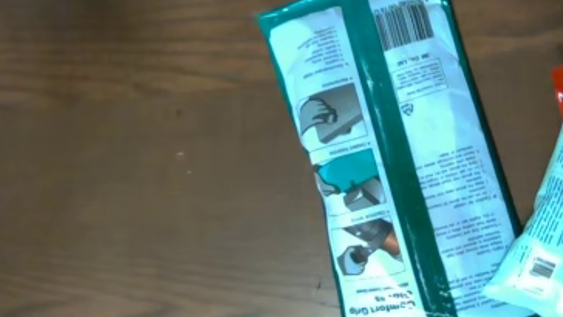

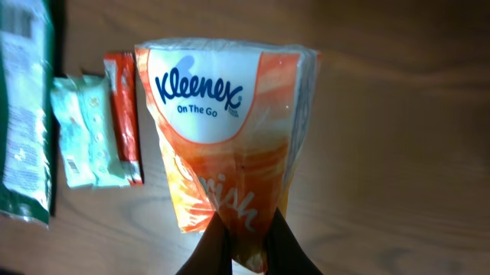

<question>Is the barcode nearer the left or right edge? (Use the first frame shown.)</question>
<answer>right</answer>
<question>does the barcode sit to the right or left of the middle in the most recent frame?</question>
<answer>left</answer>
